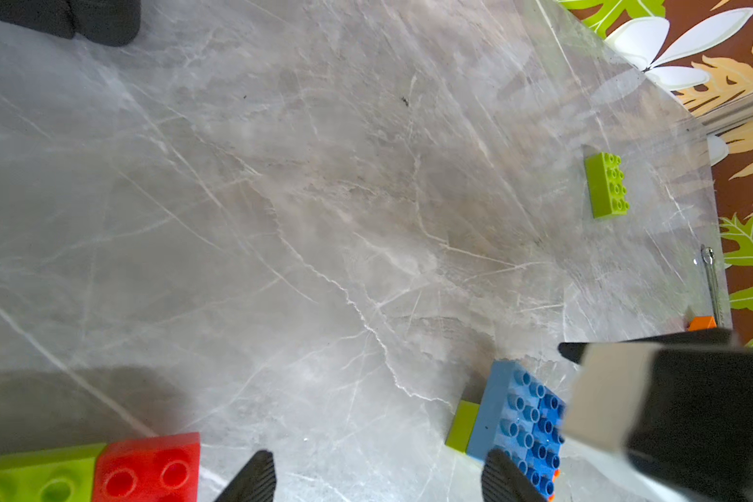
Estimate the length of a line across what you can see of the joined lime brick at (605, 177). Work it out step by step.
True span: about 6.6 cm
Opposite edges: (601, 152), (612, 216)
Span in the image = sqrt((612 - 601)^2 + (216 - 152)^2) = 65 px
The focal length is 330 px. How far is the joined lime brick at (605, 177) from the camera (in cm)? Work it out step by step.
Depth = focal length * true span / span in the image = 330 * 6.6 / 65 = 33.5 cm
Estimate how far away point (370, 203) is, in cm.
22.1
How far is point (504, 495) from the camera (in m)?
0.080
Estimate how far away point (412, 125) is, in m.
0.248
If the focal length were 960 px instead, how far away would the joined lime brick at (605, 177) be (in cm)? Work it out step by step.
Depth = focal length * true span / span in the image = 960 * 6.6 / 65 = 97.5 cm
